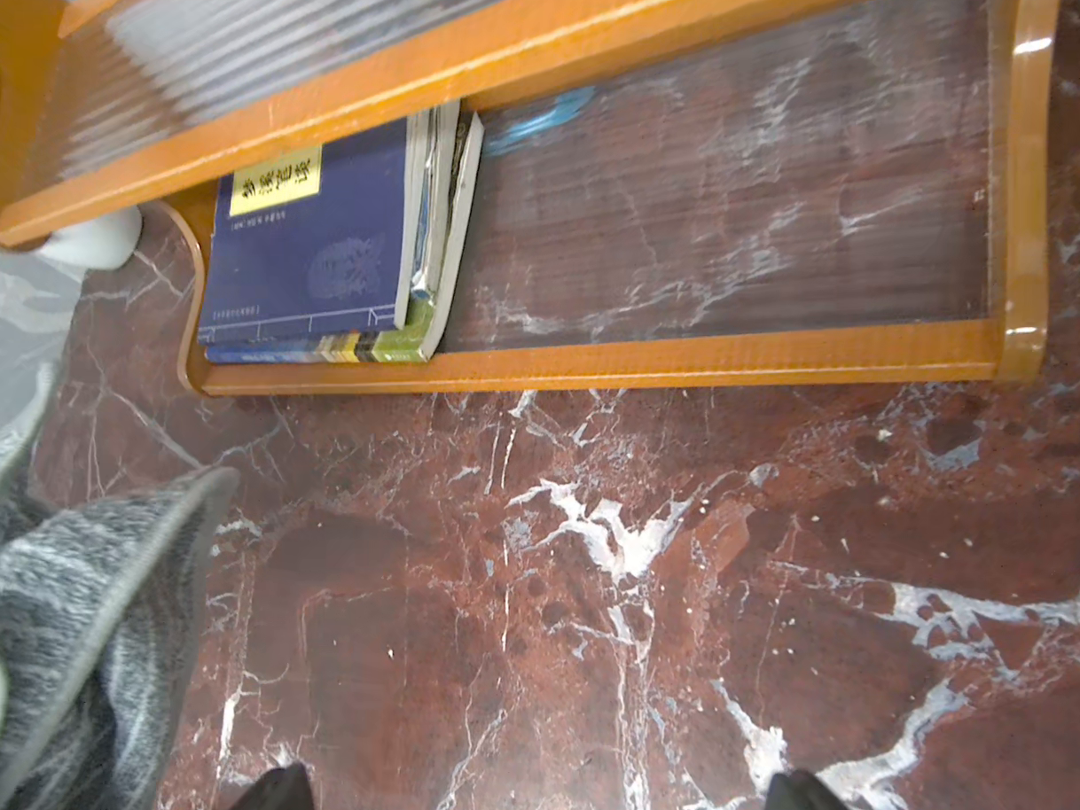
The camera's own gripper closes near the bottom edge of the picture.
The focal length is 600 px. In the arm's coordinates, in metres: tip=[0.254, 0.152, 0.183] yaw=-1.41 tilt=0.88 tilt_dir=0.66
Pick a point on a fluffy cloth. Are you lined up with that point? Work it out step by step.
Fluffy cloth: pixel (59, 596)
Where the gripper would land if lowered vertically: (758, 697)
Gap right in the picture ≈ -0.205 m
Gap up in the picture ≈ 0.033 m
Picture right, in the arm's axes = (cos(yaw), sin(yaw)) = (cos(-1.41), sin(-1.41)) = (0.160, -0.987)
Picture up, in the arm's axes = (-sin(yaw), cos(yaw)) = (0.987, 0.160)
Move = gap right × picture right + gap up × picture up = -0.205 × (0.160, -0.987) + 0.033 × (0.987, 0.160) = (0.000, 0.208) m
New position = tip + move = (0.254, 0.152) + (0.000, 0.208) = (0.254, 0.360) m
Distance to move = √(0.000² + 0.208²) = 0.208 m
Lined up (within 0.02 m)? 0.208 ≥ 0.02, so no
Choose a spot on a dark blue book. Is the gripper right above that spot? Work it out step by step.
Dark blue book: pixel (319, 213)
Where the gripper would land if lowered vertically: (758, 697)
Gap right in the picture ≈ -0.231 m
Gap up in the picture ≈ 0.260 m
Picture right, in the arm's axes = (cos(yaw), sin(yaw)) = (cos(-1.41), sin(-1.41)) = (0.160, -0.987)
Picture up, in the arm's axes = (-sin(yaw), cos(yaw)) = (0.987, 0.160)
Move = gap right × picture right + gap up × picture up = -0.231 × (0.160, -0.987) + 0.260 × (0.987, 0.160) = (0.220, 0.270) m
New position = tip + move = (0.254, 0.152) + (0.220, 0.270) = (0.474, 0.422) m
Distance to move = √(0.220² + 0.270²) = 0.348 m
Lined up (within 0.02 m)? 0.348 ≥ 0.02, so no
